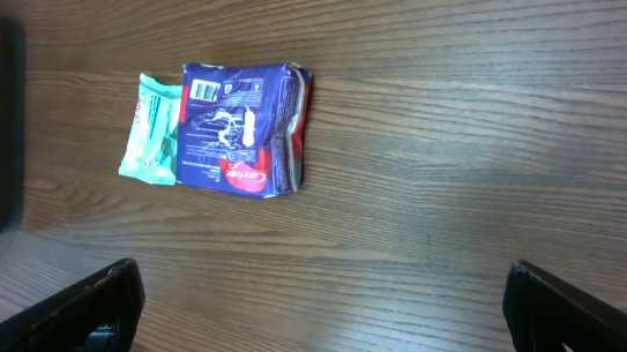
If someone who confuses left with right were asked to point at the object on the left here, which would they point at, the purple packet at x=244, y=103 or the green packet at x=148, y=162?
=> the purple packet
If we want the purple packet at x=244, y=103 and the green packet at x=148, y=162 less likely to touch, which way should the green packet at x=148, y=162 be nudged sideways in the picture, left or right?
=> left
